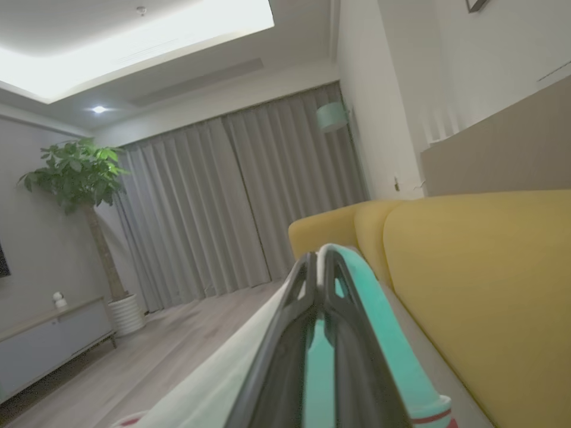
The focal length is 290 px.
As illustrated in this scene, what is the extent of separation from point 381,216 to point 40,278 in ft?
9.640

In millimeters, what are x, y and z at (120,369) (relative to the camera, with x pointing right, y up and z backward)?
(-1216, -1148, -2185)

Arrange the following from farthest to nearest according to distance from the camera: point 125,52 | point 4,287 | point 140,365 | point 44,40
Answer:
point 125,52 > point 44,40 > point 4,287 > point 140,365

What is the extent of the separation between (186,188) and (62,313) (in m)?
1.908

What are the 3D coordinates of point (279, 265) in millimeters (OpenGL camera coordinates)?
(-70, -657, -3726)

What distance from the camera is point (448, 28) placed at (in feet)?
4.510

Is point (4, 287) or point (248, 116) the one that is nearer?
point (4, 287)

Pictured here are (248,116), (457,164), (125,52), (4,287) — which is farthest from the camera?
(248,116)

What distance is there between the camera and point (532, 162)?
26.91 inches

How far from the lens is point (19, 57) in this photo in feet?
9.127

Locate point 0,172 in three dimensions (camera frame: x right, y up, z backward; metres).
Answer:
(-2.412, 0.352, -2.683)

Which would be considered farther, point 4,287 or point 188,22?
point 188,22

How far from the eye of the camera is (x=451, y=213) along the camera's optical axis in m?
0.680

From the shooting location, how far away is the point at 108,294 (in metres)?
3.311

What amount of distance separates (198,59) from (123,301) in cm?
252.7

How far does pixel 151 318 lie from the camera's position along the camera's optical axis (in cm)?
356.3

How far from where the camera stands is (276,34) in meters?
2.919

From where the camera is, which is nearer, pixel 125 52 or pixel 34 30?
pixel 34 30

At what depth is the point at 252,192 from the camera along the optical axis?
3.741 metres

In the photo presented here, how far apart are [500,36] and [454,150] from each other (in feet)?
1.417

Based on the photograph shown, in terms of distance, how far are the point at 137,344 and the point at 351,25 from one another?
321.8cm

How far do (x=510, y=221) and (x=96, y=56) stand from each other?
3.622 metres

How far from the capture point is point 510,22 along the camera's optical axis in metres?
0.961
